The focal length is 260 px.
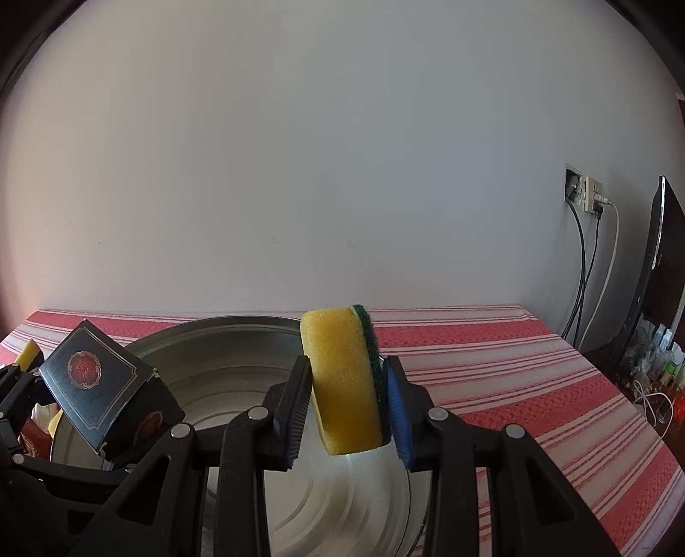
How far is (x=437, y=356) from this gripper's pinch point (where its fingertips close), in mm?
222

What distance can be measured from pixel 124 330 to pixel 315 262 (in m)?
0.337

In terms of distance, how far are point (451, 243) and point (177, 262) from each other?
0.443 m

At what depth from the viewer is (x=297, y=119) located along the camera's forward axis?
30.0 centimetres

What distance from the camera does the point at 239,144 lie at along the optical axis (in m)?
0.303

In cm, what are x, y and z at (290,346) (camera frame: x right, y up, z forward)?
(-5.6, -5.4, 26.3)

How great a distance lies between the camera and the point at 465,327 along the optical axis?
1.245 ft

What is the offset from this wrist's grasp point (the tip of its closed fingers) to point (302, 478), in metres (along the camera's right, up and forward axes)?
(-0.033, -0.099, 0.030)

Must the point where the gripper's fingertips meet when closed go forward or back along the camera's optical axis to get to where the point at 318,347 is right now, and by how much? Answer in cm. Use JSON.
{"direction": "back", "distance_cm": 2.0}

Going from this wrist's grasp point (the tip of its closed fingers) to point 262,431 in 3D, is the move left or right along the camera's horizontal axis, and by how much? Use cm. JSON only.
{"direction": "left", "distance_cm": 2.6}

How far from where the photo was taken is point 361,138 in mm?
322

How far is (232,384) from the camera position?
9.52 inches

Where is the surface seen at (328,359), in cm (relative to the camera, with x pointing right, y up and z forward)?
(-0.7, -2.7, 10.7)

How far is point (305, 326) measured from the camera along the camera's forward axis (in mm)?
115

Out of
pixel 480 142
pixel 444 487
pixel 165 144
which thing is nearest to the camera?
pixel 444 487

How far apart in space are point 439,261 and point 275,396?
382 millimetres

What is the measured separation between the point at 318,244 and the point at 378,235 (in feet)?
0.294

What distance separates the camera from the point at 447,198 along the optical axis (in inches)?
14.64

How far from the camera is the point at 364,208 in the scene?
364 mm

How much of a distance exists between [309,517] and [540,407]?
0.254 m

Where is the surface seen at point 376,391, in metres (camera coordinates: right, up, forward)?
(0.012, -0.040, 0.103)

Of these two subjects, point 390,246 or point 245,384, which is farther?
point 390,246

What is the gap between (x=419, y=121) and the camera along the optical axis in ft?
1.042

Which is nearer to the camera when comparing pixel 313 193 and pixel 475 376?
pixel 475 376

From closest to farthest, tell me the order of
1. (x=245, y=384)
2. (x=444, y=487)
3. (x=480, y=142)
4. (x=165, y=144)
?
(x=444, y=487)
(x=245, y=384)
(x=165, y=144)
(x=480, y=142)

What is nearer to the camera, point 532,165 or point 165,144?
point 165,144

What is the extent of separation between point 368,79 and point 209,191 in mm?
280
